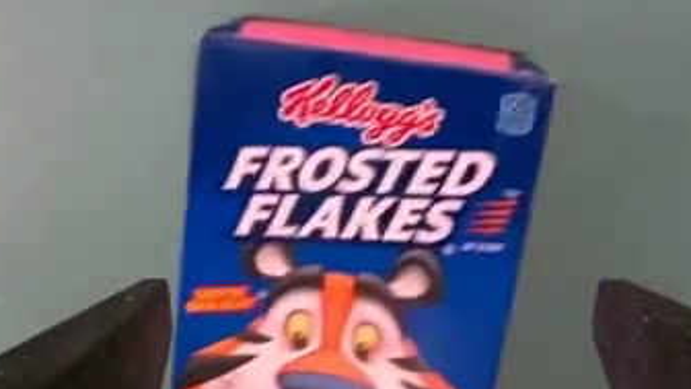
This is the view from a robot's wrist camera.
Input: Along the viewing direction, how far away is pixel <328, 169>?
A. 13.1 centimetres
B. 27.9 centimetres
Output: A
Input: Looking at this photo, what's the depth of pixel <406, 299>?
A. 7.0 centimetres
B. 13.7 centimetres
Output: B
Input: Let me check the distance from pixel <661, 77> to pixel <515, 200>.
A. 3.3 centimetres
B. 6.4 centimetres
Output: B
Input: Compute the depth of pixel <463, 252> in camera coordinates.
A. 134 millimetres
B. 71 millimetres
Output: A
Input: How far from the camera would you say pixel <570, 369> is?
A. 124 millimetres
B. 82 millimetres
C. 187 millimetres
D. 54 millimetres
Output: C
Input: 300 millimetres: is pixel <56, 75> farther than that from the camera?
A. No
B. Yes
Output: A
